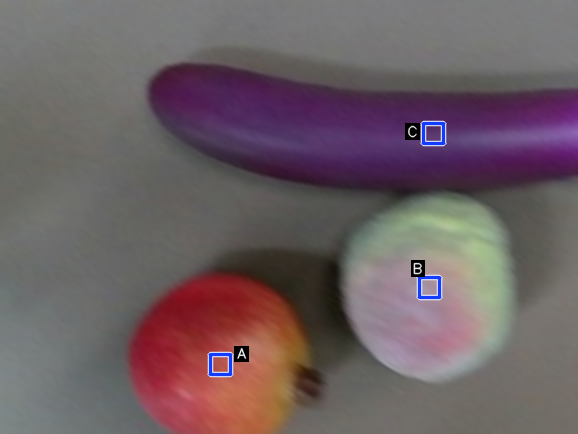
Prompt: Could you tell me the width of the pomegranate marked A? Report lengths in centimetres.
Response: 7.5 cm.

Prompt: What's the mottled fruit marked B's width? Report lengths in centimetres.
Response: 7.0 cm.

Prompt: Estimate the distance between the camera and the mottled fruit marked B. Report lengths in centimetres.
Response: 31.0 cm.

